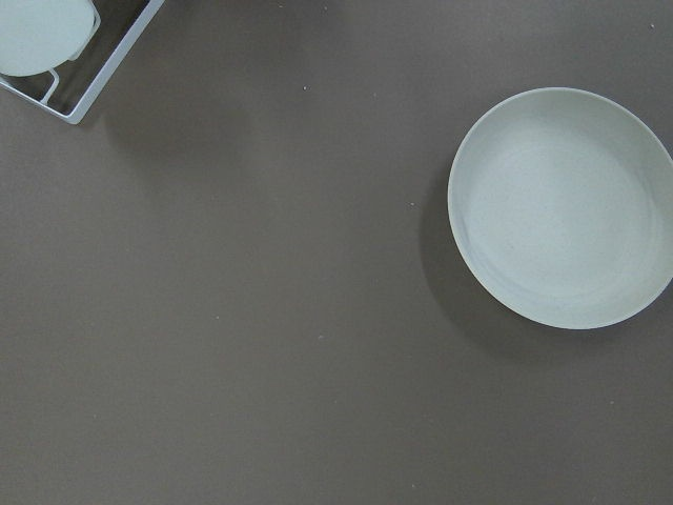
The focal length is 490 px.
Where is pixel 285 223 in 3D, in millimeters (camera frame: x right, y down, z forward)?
(-42, -26, 395)

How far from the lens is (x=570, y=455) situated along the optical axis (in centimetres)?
38.9

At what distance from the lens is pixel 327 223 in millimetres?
398

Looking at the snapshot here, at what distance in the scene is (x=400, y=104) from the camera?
419 millimetres

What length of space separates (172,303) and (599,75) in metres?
0.420

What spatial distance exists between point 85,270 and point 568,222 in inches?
15.49

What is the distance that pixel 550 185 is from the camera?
41.8cm

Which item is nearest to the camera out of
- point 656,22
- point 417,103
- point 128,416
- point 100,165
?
point 128,416

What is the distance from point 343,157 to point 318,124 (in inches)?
1.37

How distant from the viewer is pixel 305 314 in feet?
1.267

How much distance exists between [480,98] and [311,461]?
13.04 inches

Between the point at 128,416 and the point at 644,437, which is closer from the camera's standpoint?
the point at 128,416

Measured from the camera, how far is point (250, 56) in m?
0.413

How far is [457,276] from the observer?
0.402 metres

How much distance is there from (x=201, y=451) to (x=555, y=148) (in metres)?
0.381

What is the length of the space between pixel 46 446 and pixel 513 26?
514mm

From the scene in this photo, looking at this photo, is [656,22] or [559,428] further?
[656,22]

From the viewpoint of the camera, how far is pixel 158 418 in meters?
0.366

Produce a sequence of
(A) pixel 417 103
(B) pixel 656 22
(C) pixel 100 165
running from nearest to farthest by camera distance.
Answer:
(C) pixel 100 165 → (A) pixel 417 103 → (B) pixel 656 22

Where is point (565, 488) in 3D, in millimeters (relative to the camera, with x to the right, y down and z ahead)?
(180, 184, 385)

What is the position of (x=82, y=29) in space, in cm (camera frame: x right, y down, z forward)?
(-16.3, -14.4, 31.1)

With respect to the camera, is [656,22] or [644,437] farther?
[656,22]

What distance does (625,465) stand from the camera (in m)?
0.391
